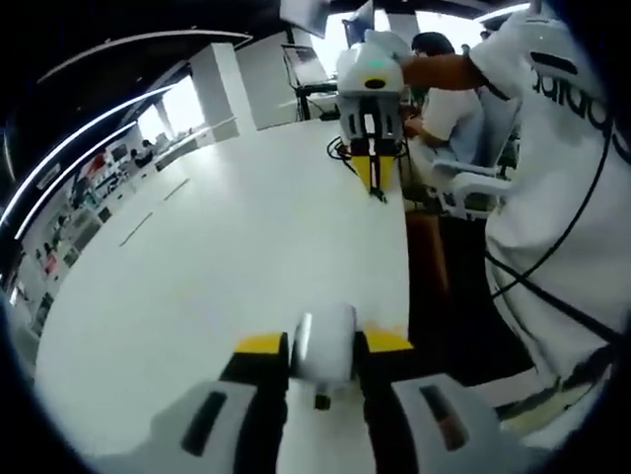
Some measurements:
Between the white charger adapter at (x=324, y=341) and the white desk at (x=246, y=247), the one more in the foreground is the white charger adapter.
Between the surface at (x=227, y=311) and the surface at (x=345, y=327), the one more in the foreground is the surface at (x=345, y=327).
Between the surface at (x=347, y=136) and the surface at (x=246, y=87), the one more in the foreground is the surface at (x=347, y=136).
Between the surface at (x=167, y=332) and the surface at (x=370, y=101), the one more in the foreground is the surface at (x=167, y=332).
